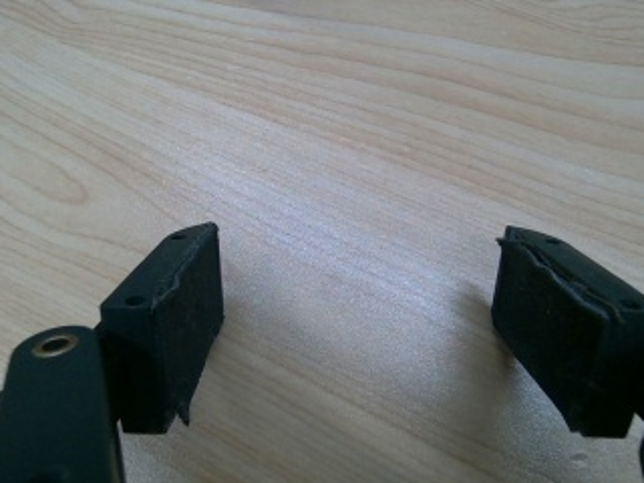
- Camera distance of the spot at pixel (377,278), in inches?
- 4in
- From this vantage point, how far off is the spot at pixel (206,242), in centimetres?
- 9cm
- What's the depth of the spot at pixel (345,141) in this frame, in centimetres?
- 13cm
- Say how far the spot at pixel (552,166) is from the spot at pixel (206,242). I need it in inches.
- 4in
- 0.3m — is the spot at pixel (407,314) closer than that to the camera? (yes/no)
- Yes
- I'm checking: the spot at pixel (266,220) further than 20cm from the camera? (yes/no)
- No
